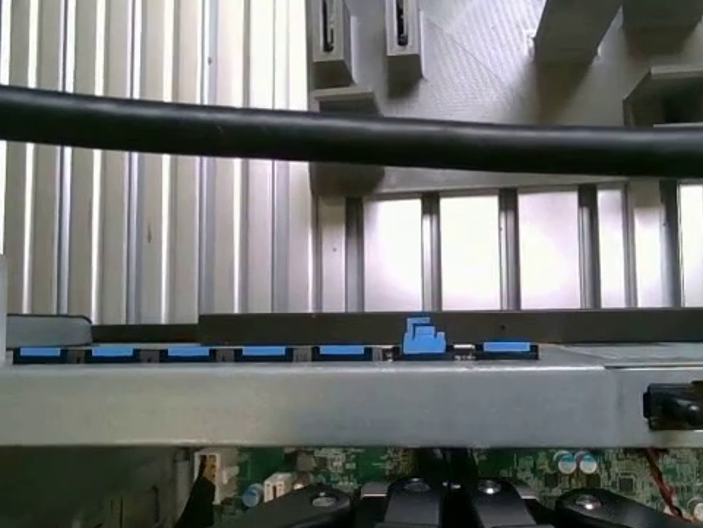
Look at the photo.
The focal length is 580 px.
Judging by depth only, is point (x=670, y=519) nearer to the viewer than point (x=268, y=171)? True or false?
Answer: True
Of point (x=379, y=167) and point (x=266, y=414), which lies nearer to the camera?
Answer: Point (x=266, y=414), by the look of it.
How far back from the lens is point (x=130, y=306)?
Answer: It's about 310 mm away.
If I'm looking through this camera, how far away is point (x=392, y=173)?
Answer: It's 295 mm away.
